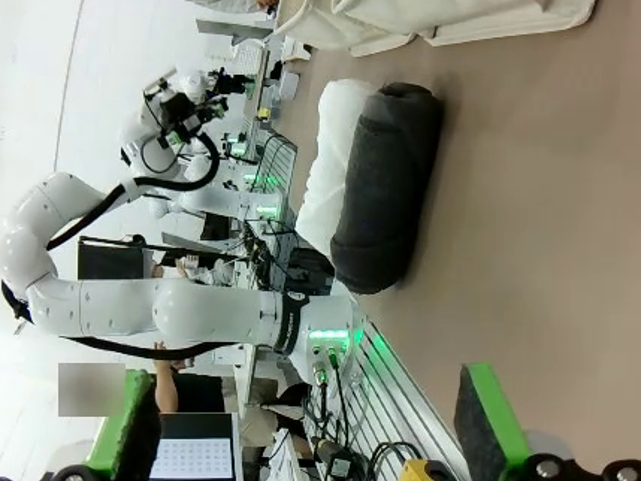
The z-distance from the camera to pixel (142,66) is 393.4 centimetres.
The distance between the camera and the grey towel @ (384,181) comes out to 50.6 centimetres.
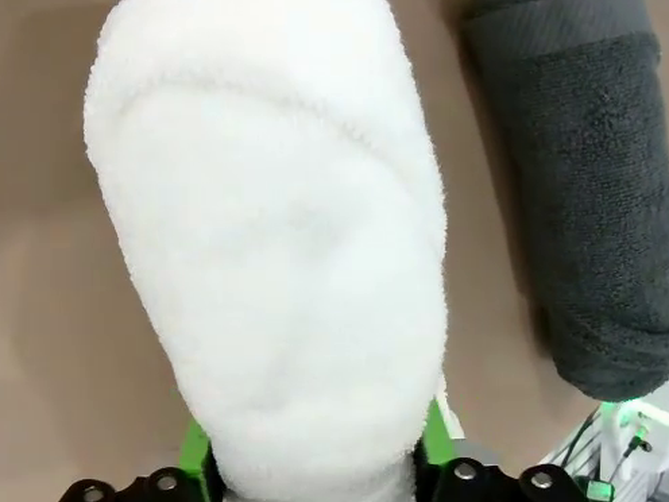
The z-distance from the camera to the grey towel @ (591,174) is 17.1 centimetres.
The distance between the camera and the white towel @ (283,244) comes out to 8.3 centimetres.
